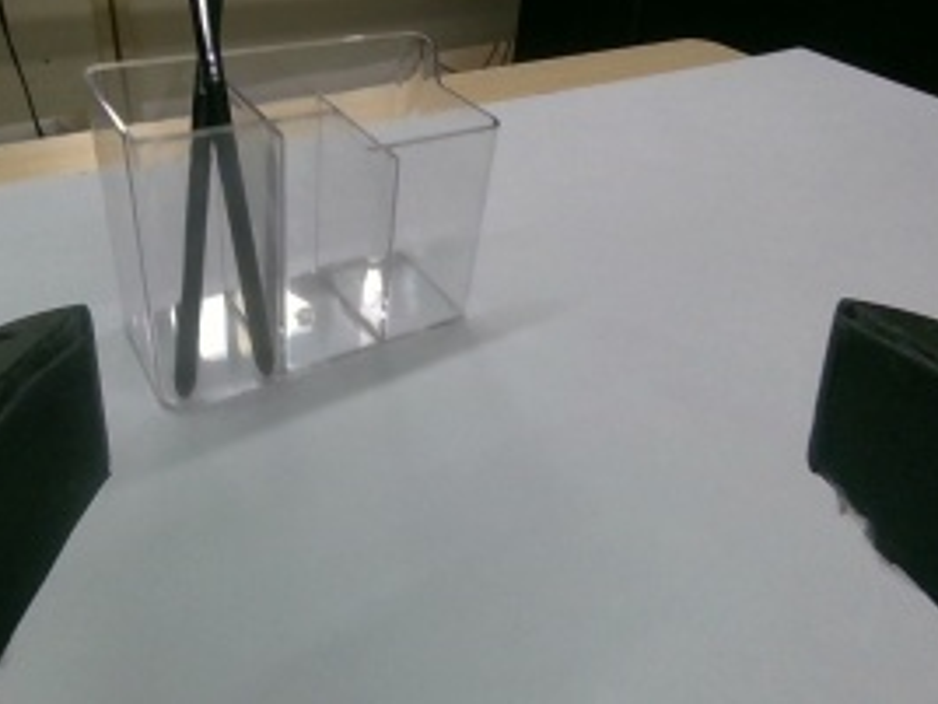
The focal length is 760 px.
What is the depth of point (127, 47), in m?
1.467
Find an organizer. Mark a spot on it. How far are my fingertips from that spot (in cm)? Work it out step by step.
Where the fingertips would meet: pixel (447, 334), depth ≈ 11.4 cm
Organizer: pixel (362, 145), depth ≈ 23.6 cm
Forward = object depth - fingertip depth = 23.6 - 11.4 = 12.2 cm
Right of the fingertips ≈ -1.6 cm
Down from the fingertips ≈ -5.0 cm
Total distance = √(forward² + right² + down²) = √(12.2² + (-1.6)² + (-5.0)²) = 13.3 cm
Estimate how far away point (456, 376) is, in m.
0.285
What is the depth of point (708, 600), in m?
0.215
